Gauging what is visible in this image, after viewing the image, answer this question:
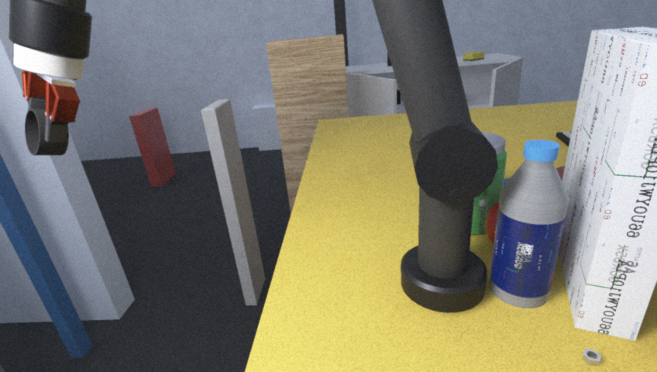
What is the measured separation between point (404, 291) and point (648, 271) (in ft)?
0.762

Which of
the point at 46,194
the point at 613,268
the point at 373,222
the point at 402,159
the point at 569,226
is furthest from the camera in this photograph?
the point at 46,194

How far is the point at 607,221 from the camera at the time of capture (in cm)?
31.7

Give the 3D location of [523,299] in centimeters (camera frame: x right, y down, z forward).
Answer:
(21.7, 12.6, 39.7)

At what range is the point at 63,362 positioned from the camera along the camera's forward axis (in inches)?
53.48

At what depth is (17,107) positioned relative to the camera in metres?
1.172

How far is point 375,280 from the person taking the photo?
46.6 centimetres

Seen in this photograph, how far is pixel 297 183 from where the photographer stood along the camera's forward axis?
158.3 cm

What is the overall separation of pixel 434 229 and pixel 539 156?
0.124 metres

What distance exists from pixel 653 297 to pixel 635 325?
0.088 meters

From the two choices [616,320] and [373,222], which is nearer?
[616,320]

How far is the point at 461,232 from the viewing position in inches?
15.08

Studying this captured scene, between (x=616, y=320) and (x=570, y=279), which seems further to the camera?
(x=570, y=279)

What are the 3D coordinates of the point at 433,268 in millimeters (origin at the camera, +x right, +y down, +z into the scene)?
(120, 94, 408)

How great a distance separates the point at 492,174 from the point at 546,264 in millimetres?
127

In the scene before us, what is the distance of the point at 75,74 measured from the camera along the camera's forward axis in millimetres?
413

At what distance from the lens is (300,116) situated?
4.790 feet
